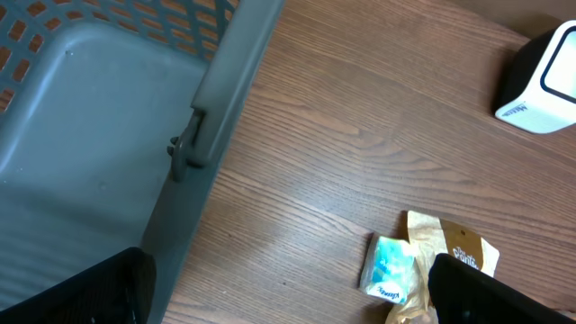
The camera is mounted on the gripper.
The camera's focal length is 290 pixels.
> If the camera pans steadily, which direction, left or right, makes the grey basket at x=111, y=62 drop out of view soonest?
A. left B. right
B
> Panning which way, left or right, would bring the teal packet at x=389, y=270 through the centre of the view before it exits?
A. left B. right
B
